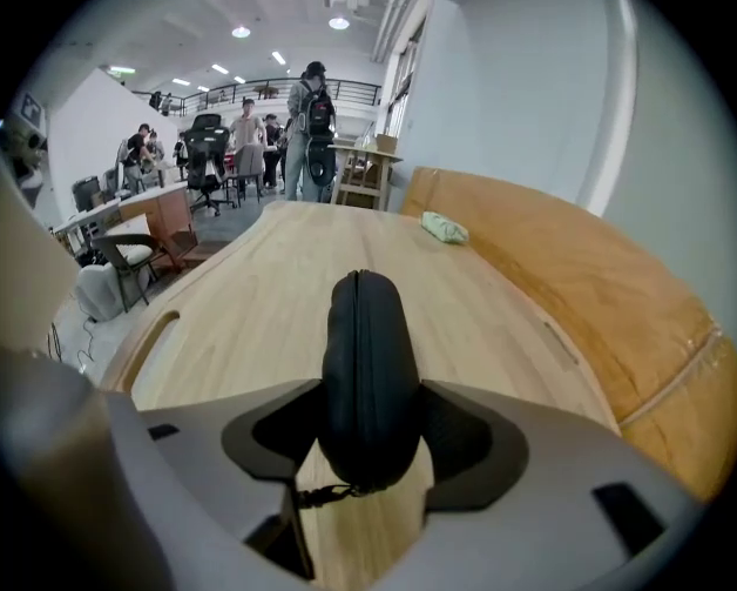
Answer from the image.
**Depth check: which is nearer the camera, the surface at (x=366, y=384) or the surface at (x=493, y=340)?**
the surface at (x=366, y=384)

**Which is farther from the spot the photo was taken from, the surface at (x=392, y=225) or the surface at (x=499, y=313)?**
the surface at (x=392, y=225)

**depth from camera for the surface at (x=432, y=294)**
about 29.2 centimeters

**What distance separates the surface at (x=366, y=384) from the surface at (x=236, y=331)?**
about 16.3 centimeters

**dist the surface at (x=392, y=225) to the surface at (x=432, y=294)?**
about 36.1 centimeters

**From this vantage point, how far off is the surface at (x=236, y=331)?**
about 16.9 centimeters

